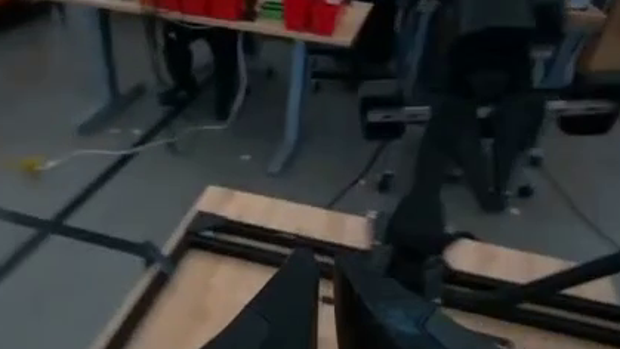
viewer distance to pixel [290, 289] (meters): 0.08
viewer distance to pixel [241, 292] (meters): 0.75
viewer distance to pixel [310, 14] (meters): 2.25
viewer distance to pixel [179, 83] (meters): 3.26
